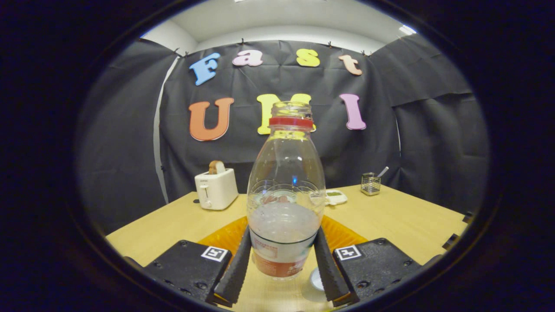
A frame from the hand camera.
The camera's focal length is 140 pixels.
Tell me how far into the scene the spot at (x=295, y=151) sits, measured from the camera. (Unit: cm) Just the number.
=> 9.1
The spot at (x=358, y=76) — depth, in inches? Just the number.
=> 33.4
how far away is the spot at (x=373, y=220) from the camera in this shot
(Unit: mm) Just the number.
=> 337
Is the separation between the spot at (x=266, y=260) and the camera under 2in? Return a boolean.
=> False
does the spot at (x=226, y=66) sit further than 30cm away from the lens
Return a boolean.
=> True
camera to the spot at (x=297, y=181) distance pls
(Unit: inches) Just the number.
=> 3.4
